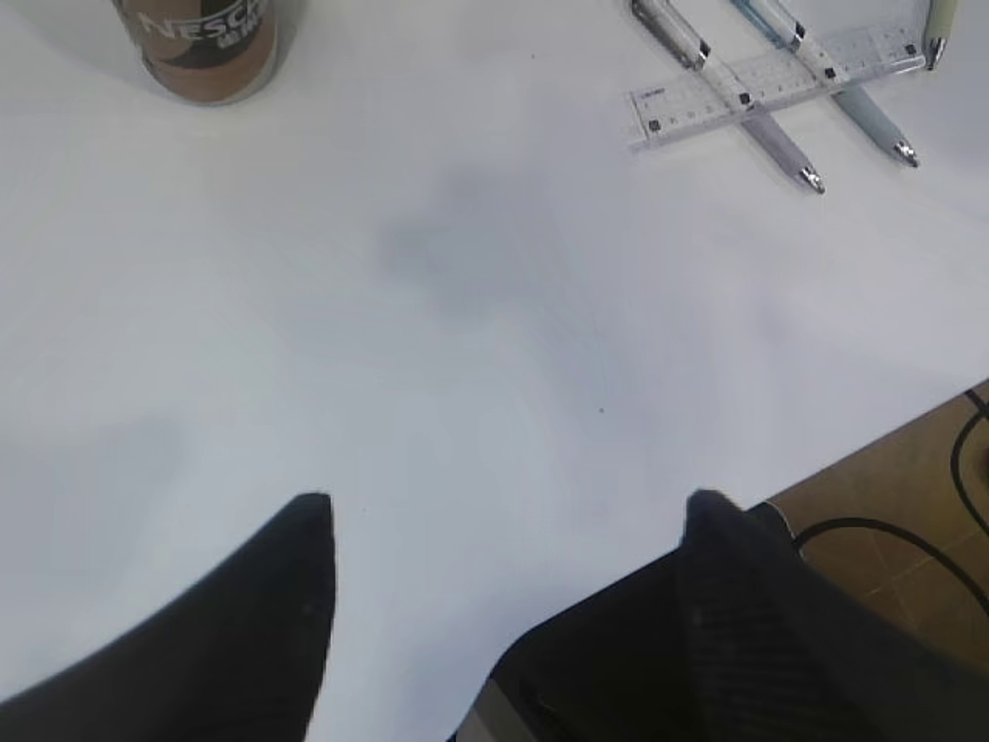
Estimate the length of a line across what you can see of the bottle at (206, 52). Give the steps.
True size ≈ 5.2 cm
Opposite edges: (142, 52), (275, 52)
Size in pixels = 275 - 142 = 133 px
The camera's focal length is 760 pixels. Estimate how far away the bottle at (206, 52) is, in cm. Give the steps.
Depth = focal length · true size / size in pixels = 760 · 5.2 / 133 = 29.7 cm
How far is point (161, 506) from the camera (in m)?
0.305
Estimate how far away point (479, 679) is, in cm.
31.7
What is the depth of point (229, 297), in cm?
32.2
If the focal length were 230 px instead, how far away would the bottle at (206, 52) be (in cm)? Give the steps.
Depth = focal length · true size / size in pixels = 230 · 5.2 / 133 = 9.0 cm
